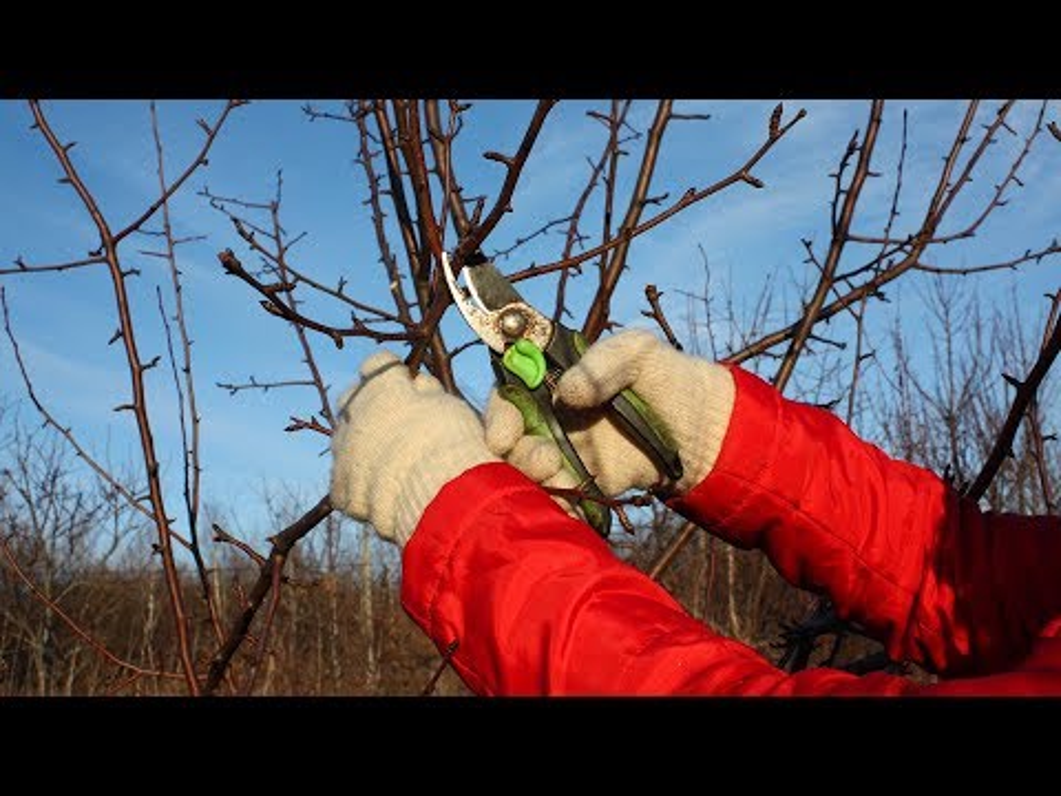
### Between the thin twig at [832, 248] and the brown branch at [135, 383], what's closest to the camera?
The brown branch.

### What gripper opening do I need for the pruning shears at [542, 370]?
About 58 mm.

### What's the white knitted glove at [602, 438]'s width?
About 94 mm.

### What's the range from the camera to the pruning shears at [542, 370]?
About 934 mm.

